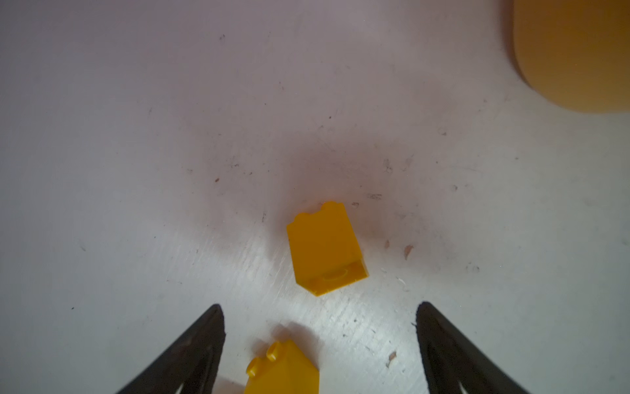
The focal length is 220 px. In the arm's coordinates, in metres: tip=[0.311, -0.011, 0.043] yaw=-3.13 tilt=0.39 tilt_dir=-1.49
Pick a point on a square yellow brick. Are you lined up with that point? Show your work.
Square yellow brick: pixel (329, 266)
Where the gripper would land: (316, 291)
Offset right in the picture ≈ 0.006 m
Offset up in the picture ≈ 0.020 m
Picture right, in the arm's axes = (cos(yaw), sin(yaw)) = (cos(-3.13), sin(-3.13)) = (-1.000, -0.012)
Picture up, in the arm's axes = (-sin(yaw), cos(yaw)) = (0.012, -1.000)
Move = offset right · picture right + offset up · picture up = 0.006 · (-1.000, -0.012) + 0.020 · (0.012, -1.000) = (-0.006, -0.020) m
New position = tip + move = (0.311, -0.011) + (-0.006, -0.020) = (0.305, -0.031) m
Length of the move = √((-0.006)² + (-0.020)²) = 0.021 m
Lined up (within 0.02 m)? 0.021 ≥ 0.02, so no
